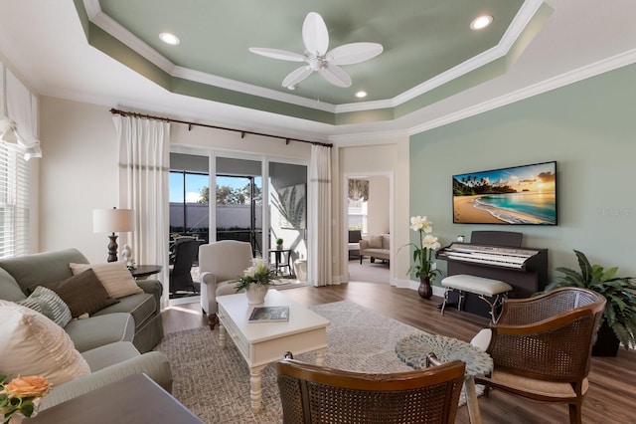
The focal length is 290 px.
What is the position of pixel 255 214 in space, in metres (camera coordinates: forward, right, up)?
(5.22, -1.13, -0.05)

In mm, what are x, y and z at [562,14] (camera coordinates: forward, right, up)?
(2260, 1934, 1557)

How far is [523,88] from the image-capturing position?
143 inches

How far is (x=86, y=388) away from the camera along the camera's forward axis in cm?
118

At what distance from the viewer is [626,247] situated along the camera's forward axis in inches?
114

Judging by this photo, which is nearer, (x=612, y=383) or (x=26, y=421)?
(x=26, y=421)

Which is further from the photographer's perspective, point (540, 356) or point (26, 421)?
point (540, 356)

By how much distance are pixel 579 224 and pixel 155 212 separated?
211 inches

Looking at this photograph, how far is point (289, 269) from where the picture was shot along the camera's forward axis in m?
5.70

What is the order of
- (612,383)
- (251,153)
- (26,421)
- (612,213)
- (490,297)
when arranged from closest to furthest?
(26,421) < (612,383) < (612,213) < (490,297) < (251,153)

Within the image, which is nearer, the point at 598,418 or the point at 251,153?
the point at 598,418

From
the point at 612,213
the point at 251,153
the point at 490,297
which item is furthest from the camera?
the point at 251,153

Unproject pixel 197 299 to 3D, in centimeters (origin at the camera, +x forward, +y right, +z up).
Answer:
(457, -193, -139)

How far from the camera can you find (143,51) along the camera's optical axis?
3.27m

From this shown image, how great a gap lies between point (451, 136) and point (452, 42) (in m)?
1.72

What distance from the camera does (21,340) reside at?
1105 mm

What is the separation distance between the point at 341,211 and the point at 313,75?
278cm

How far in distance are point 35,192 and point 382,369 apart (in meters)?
4.35

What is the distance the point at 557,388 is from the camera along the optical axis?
1.55 metres

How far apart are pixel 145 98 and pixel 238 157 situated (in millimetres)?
1615

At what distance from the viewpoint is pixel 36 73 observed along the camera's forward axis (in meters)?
3.15

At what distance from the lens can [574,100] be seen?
10.6 feet

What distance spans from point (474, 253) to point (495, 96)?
7.05ft
